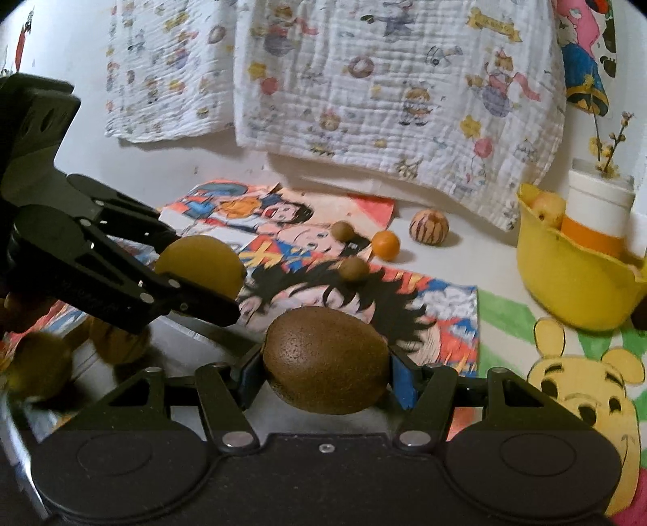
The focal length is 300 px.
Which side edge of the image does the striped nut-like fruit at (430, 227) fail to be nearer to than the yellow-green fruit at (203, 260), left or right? Left
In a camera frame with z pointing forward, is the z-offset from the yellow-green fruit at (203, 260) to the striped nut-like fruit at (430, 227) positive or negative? Positive
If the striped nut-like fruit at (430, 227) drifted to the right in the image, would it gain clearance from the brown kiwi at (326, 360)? Yes
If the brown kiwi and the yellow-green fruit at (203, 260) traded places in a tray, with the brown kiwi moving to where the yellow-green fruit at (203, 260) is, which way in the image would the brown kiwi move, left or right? Left
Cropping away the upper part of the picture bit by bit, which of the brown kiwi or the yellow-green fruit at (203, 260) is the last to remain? The brown kiwi
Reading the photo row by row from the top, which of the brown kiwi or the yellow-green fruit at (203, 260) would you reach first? The yellow-green fruit
